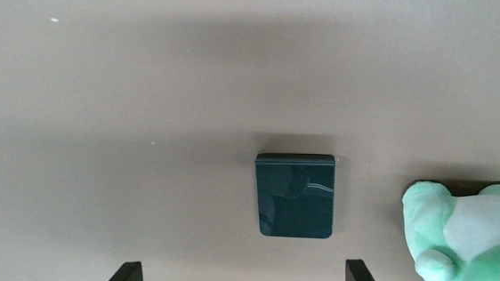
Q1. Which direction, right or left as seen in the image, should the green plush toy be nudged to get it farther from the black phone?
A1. Right.

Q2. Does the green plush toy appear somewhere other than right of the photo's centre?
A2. No.

